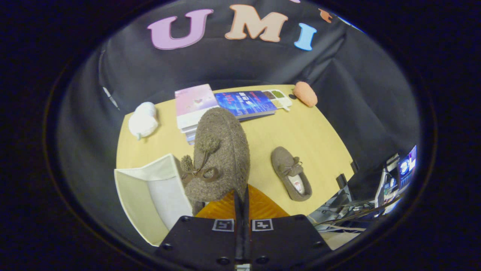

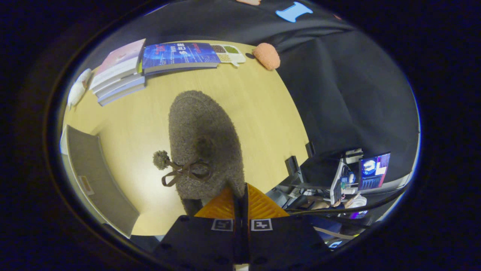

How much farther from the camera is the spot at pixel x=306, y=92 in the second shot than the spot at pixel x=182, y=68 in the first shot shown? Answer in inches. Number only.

12.5

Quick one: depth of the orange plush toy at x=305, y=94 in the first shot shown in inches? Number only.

24.0

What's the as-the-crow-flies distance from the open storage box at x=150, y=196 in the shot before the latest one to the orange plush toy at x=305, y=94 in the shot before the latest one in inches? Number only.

35.8

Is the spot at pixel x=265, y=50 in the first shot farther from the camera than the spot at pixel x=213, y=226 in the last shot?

yes

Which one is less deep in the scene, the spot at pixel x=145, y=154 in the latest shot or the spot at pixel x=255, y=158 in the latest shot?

spot at pixel x=145, y=154 in the latest shot

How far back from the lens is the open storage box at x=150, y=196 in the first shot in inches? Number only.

11.1

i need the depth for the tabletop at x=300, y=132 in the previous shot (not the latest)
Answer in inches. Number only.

20.7

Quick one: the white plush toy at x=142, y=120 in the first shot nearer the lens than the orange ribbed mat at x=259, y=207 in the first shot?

no

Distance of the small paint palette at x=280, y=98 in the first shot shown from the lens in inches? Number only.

25.3

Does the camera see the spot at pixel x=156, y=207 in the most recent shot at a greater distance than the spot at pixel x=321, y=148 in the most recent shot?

no

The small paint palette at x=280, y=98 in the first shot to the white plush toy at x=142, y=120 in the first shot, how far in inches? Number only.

27.2

